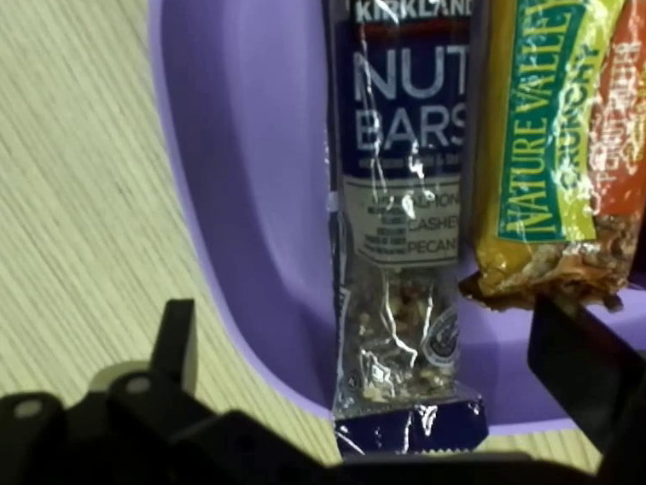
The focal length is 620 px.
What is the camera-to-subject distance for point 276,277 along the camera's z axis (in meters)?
0.208

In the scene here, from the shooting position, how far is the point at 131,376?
11.0 cm

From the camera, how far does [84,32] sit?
177 mm

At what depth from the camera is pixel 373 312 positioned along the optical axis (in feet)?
0.591

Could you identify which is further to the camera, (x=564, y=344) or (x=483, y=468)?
(x=564, y=344)

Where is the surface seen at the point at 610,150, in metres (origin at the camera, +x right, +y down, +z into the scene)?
(0.071, -0.023, 0.165)

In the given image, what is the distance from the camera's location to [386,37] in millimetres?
156

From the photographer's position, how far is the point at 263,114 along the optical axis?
187 mm

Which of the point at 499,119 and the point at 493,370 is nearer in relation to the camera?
the point at 499,119

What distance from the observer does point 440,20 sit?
0.156m

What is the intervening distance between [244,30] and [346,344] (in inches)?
3.78

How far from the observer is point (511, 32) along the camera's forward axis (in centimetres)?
15.6

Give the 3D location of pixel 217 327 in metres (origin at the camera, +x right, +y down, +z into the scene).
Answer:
(-0.038, 0.030, 0.219)

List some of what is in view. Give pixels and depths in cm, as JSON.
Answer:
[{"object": "plate", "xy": [258, 172], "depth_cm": 19.4}, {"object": "Kirkland nut bar", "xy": [399, 147], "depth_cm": 16.3}, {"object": "Nature Valley bar", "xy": [558, 119], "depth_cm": 16.1}]

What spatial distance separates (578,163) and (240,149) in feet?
0.303

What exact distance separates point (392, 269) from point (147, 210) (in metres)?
0.083

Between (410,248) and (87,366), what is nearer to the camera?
(410,248)

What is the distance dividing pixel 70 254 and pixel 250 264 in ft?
0.212
